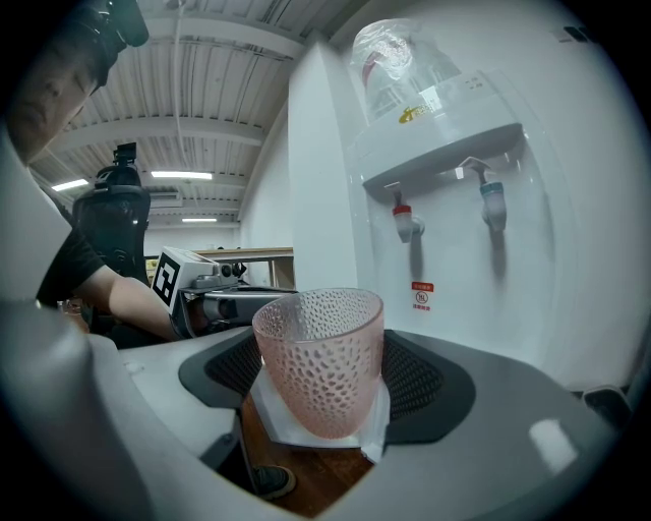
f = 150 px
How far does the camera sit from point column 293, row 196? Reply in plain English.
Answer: Somewhere near 93.8 centimeters.
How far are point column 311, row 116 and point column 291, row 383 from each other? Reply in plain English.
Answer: Around 111.3 centimeters.
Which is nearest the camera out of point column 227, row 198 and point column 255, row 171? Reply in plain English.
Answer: Closer: point column 255, row 171
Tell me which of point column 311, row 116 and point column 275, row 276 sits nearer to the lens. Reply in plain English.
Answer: Point column 311, row 116 is in front.
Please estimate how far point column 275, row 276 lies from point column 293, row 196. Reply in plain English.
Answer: 144.3 centimeters
